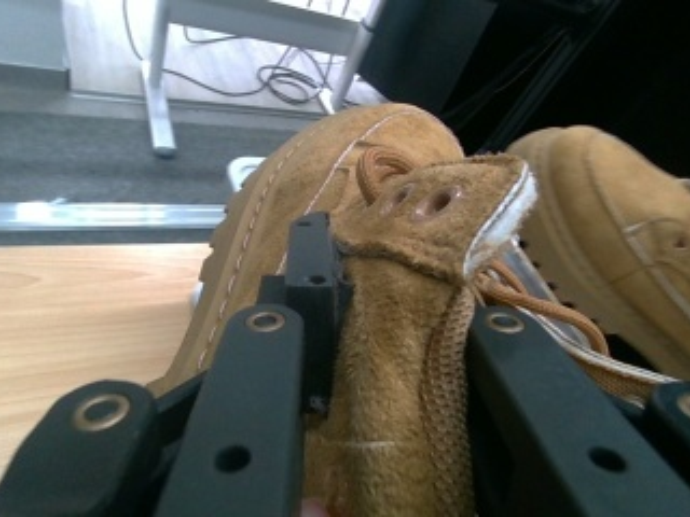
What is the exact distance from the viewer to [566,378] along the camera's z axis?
0.212 feet

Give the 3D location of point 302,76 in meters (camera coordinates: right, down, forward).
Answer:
(-0.191, -0.820, 2.095)

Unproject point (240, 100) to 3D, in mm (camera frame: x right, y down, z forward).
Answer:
(-408, -616, 1802)

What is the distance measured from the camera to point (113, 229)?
1.201 meters

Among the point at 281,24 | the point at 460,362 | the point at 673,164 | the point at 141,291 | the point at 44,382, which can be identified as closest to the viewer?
the point at 460,362

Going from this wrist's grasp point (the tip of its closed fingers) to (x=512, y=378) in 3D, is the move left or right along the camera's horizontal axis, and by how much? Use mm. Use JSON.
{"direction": "right", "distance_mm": 22}

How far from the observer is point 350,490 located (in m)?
0.075

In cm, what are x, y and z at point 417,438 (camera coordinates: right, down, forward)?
(1.1, 2.9, 7.4)

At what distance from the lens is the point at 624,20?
1283 mm

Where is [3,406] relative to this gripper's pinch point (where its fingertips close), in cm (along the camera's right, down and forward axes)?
(-25.5, 11.4, 22.7)

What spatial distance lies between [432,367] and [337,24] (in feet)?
6.232

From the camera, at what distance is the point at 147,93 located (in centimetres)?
156.4

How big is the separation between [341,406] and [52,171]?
4.711 ft

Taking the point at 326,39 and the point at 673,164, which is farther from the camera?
the point at 326,39

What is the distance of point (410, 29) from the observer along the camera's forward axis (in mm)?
1788

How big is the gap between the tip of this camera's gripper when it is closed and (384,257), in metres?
0.018

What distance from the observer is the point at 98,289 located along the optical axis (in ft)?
1.388

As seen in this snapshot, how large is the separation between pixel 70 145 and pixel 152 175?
242 millimetres

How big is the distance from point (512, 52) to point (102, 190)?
4.428 feet

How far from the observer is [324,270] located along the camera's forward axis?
87 mm

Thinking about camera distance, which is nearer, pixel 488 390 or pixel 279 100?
pixel 488 390

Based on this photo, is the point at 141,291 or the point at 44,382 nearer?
the point at 44,382

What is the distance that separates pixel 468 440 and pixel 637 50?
1596mm

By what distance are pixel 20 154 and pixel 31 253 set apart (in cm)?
105.1

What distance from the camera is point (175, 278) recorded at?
46.4 centimetres

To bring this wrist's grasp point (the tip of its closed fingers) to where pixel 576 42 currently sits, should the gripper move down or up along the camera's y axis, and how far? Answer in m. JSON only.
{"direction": "up", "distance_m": 0.606}

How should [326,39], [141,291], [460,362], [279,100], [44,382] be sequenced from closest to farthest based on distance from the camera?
[460,362] < [44,382] < [141,291] < [326,39] < [279,100]
